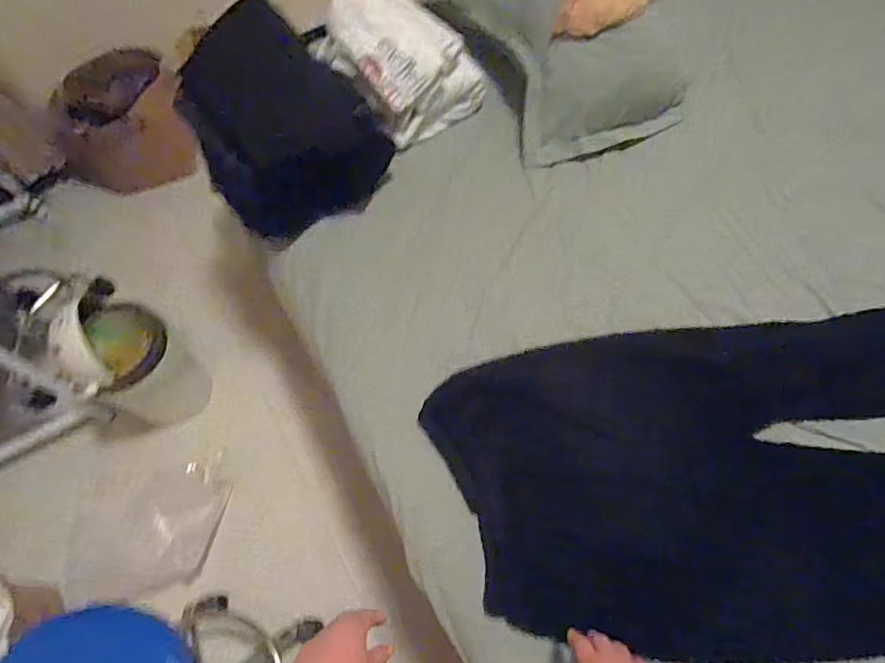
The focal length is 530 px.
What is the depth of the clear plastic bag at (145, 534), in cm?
130.3
